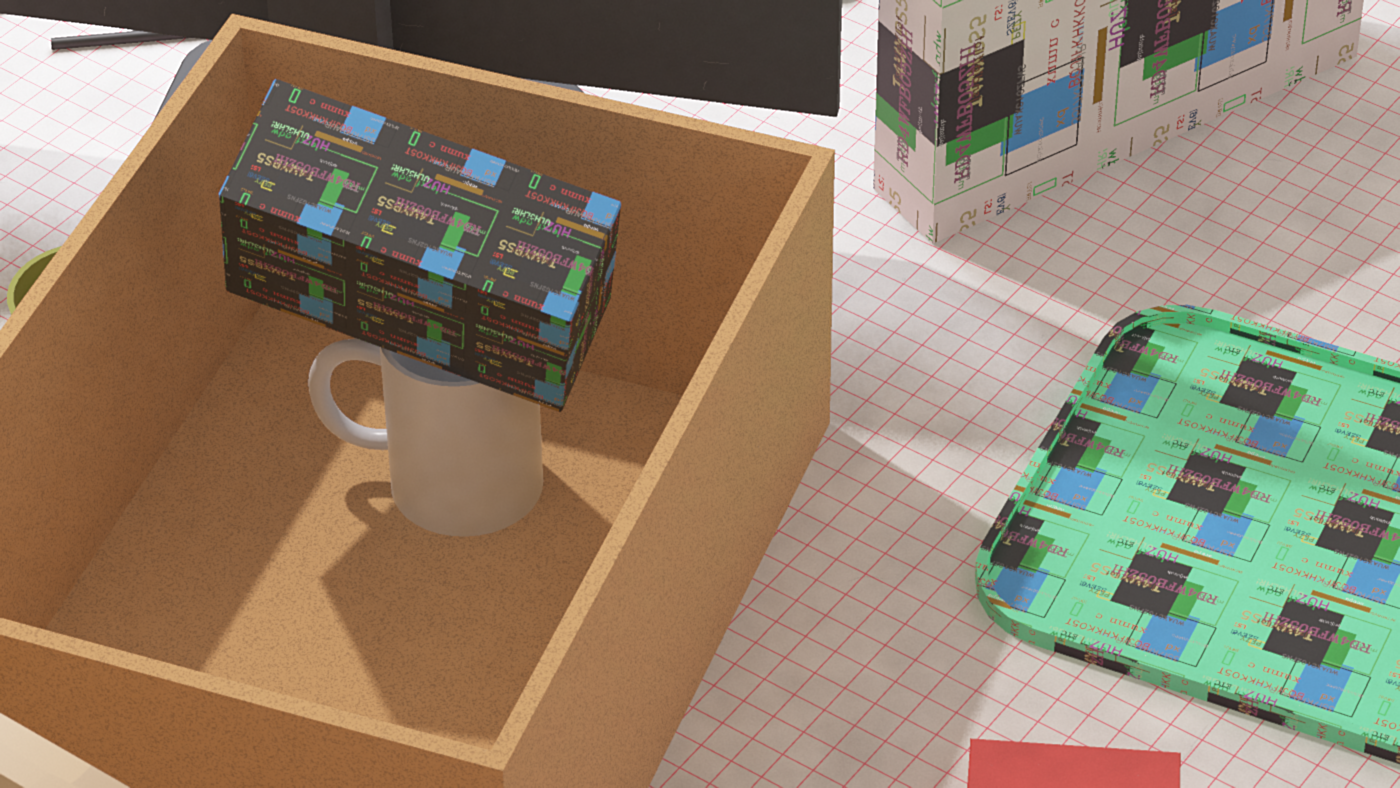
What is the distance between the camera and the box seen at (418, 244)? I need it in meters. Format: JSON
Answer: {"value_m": 1.76}
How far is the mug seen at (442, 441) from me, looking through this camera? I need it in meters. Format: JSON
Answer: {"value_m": 1.86}
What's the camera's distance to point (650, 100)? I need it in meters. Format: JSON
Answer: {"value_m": 2.14}
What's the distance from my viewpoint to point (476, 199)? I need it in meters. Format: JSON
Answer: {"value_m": 1.78}
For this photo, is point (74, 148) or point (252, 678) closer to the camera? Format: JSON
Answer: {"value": "point (252, 678)"}
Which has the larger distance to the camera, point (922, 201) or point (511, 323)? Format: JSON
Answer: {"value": "point (922, 201)"}
